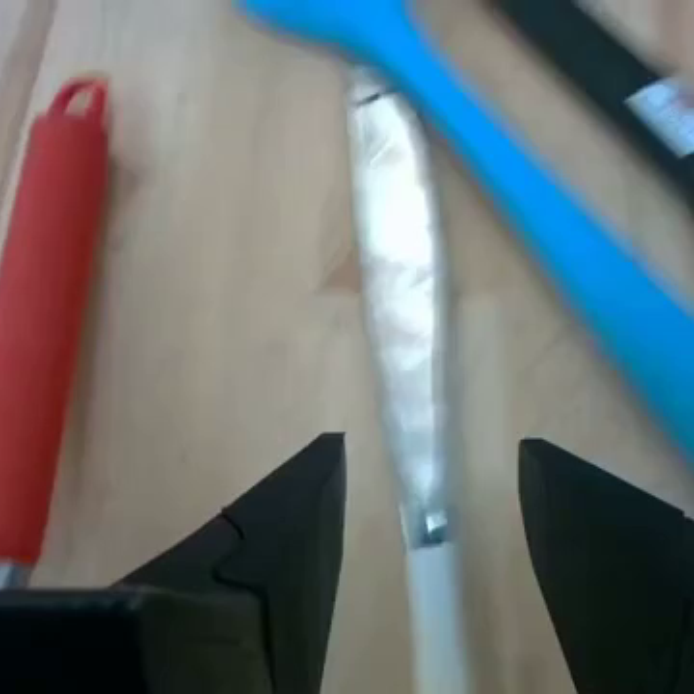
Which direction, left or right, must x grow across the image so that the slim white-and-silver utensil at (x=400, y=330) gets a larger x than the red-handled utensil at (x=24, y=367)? right
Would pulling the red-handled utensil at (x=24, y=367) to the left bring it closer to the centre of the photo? no
